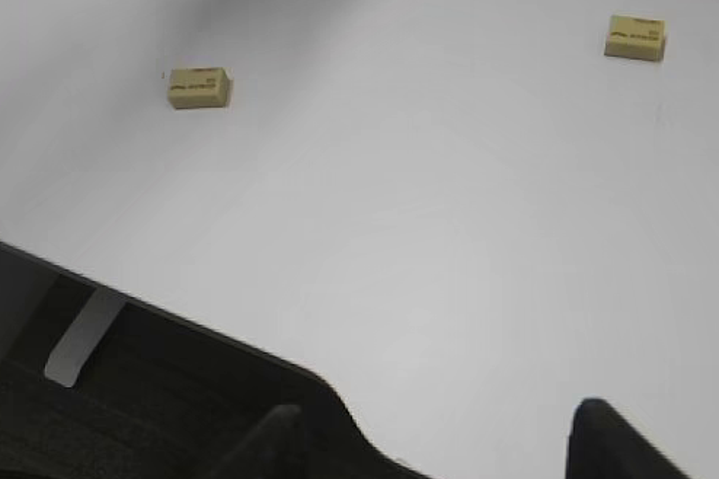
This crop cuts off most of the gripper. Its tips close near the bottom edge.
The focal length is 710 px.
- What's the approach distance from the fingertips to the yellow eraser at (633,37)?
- 339 millimeters.
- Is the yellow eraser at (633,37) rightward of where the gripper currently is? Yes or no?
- Yes.
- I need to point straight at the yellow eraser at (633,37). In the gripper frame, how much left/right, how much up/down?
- 119 millimeters to the right; 44 millimeters up.
